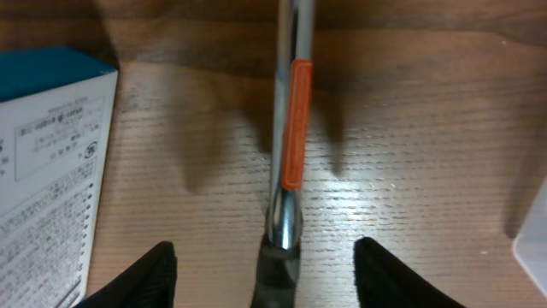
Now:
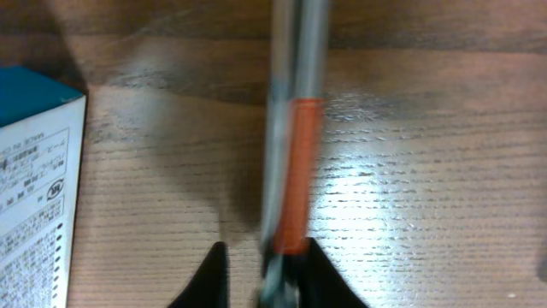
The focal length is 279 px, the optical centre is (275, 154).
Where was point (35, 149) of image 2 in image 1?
[81, 109]
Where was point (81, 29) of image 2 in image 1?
[117, 14]
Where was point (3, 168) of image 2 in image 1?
[60, 121]
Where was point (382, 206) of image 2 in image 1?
[367, 168]
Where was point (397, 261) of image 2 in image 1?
[382, 220]
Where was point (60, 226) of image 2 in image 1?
[91, 185]
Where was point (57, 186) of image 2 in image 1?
[92, 148]
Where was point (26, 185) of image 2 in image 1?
[72, 140]
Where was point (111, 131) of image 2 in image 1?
[137, 102]
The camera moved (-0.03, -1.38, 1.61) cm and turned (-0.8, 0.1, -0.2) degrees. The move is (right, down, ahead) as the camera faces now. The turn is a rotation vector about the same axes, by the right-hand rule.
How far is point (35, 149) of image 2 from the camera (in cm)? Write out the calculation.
Same point in image 1: (81, 109)
Lens distortion: small
With the camera's turn undone = (81, 109) rotated by (0.8, -0.1, 0.2) degrees = (80, 104)
Parallax in x = 80 - 35 = 45 px
Pixels from centre = 80 - 275 = -195 px
Depth = (focal length · move right - pixels from centre · move ahead) / parallax = (279 · (-0.03) - (-195) · 1.61) / 45 = (-8.37 - (-313.95)) / 45 = 305.58 / 45 = 6.8 cm
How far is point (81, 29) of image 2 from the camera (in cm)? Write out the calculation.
Same point in image 1: (117, 14)
Lens distortion: small
With the camera's turn undone = (117, 14) rotated by (0.8, -0.1, 0.2) degrees = (116, 8)
Parallax in x = 116 - 81 = 35 px
Pixels from centre = 116 - 275 = -159 px
Depth = (focal length · move right - pixels from centre · move ahead) / parallax = (279 · (-0.03) - (-159) · 1.61) / 35 = (-8.37 - (-255.99)) / 35 = 247.62 / 35 = 7.1 cm
